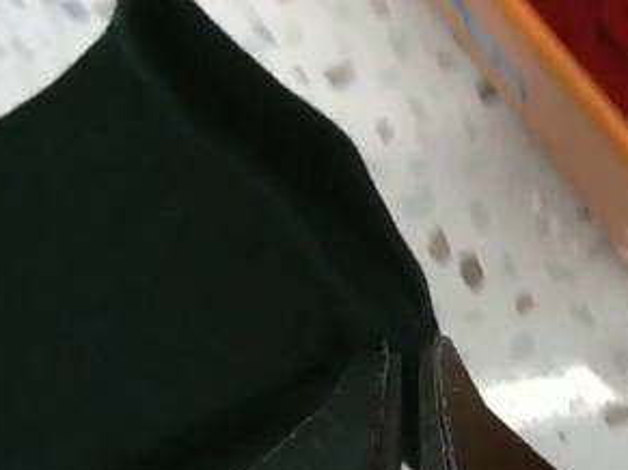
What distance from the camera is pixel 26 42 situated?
569 millimetres

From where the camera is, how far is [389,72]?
51.1cm

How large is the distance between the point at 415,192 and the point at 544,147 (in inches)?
3.16

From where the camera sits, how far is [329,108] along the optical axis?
1.676 ft

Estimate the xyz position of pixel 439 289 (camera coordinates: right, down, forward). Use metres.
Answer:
(0.069, 0.030, 0.462)

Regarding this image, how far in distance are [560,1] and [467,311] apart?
0.180m

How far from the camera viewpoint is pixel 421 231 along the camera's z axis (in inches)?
18.69

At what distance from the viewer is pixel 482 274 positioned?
460 mm

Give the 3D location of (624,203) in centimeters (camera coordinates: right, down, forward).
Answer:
(13.3, -1.4, 35.1)

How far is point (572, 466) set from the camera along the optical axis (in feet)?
1.374

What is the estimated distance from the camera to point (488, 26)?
14.83 inches

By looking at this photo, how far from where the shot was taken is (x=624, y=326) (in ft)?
1.426

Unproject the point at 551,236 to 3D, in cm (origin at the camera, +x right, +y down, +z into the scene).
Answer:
(13.1, 0.1, 45.9)

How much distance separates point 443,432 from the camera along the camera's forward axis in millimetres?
96

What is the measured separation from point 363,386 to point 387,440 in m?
0.018
